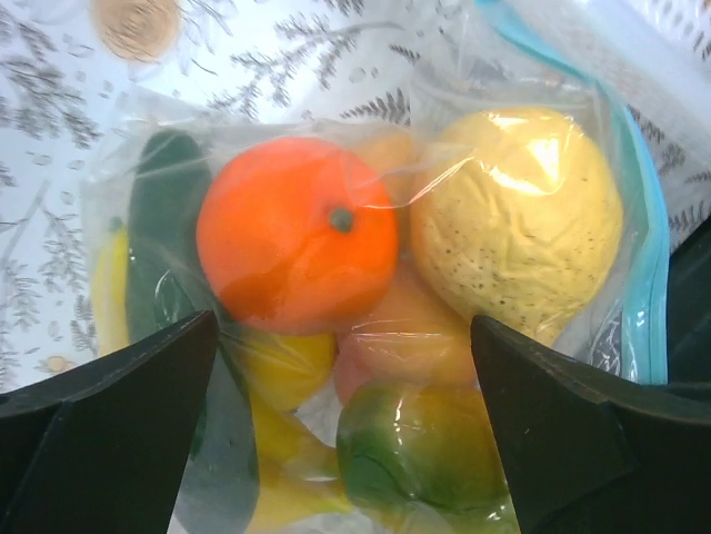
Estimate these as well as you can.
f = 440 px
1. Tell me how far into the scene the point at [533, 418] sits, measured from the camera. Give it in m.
Roughly 0.100 m from the viewpoint.
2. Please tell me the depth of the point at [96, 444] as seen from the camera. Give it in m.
Roughly 0.080 m.
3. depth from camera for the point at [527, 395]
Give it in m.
Its depth is about 0.104 m.
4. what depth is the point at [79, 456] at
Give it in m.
I'd say 0.075 m.
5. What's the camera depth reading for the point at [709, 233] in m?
Looks like 0.297 m.
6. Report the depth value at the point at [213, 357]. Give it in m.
0.149 m from the camera.
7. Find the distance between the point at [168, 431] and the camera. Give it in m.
Estimated at 0.112 m.
